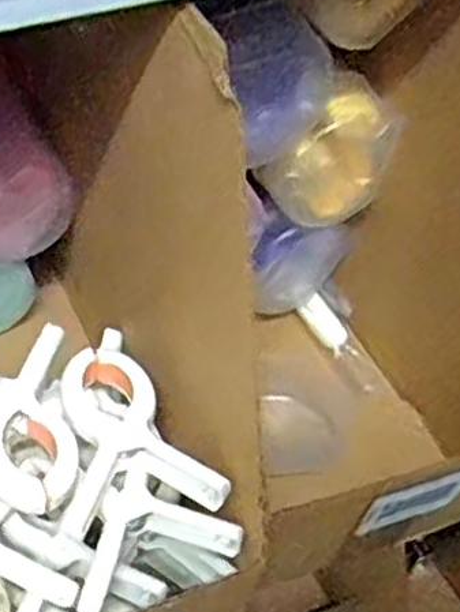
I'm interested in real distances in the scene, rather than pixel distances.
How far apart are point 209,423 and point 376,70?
0.202m

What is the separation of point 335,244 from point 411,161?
7.5 centimetres

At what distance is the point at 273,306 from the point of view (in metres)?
0.551

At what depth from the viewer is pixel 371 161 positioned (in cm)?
47.8

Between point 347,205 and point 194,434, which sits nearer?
point 194,434

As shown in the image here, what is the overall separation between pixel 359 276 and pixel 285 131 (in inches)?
4.43

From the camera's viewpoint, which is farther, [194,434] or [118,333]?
[118,333]

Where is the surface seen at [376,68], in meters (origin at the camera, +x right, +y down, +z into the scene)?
(0.069, -0.113, 0.459)

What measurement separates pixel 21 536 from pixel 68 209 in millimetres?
184

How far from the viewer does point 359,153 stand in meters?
0.475

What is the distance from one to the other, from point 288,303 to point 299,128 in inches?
5.51

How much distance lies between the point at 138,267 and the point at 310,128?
0.359 feet

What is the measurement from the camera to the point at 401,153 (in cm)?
46.7

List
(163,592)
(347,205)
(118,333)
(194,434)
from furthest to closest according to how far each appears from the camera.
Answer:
(347,205) > (118,333) > (194,434) > (163,592)

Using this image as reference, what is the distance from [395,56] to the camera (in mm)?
446

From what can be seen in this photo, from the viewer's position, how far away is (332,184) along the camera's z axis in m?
0.484

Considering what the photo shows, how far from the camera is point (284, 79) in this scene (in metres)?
0.422

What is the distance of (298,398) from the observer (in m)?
0.503

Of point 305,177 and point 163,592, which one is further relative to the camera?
point 305,177

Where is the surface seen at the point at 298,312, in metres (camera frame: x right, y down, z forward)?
(0.042, 0.006, 0.553)

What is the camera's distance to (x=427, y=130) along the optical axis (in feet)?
1.468

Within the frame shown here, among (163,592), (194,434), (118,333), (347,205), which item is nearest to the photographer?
(163,592)

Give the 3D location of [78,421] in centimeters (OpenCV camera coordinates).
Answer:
(-6.5, 5.0, 36.6)
